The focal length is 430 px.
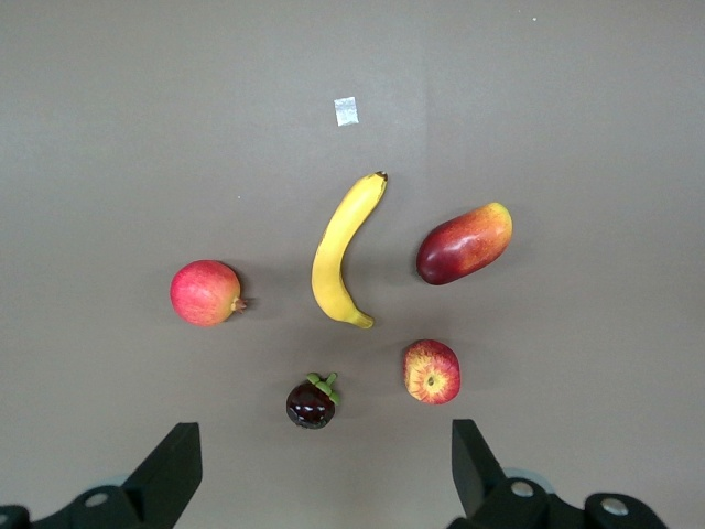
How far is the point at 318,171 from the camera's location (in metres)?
0.506

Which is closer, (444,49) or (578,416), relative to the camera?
(444,49)

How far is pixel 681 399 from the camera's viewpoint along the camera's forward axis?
557 mm

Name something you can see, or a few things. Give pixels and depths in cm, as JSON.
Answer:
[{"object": "banana", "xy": [338, 251], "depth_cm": 49.6}]

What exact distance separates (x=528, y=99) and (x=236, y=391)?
0.513 metres

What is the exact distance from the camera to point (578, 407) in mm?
564

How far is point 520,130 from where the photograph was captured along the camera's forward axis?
1.604 ft

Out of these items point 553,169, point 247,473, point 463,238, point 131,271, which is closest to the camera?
point 463,238

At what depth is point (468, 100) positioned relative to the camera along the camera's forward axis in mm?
483

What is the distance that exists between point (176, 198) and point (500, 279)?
409 millimetres

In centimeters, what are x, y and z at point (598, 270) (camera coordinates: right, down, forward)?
(29.9, 0.2, 52.2)

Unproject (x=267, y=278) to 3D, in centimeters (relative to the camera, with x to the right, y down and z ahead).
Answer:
(-11.1, 1.1, 53.6)

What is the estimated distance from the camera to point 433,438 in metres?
0.581

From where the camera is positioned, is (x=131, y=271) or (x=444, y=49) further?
(x=131, y=271)

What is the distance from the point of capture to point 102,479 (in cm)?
61.2

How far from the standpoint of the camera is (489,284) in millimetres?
530

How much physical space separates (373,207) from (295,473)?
0.387 meters

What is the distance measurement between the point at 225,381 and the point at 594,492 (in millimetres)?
534
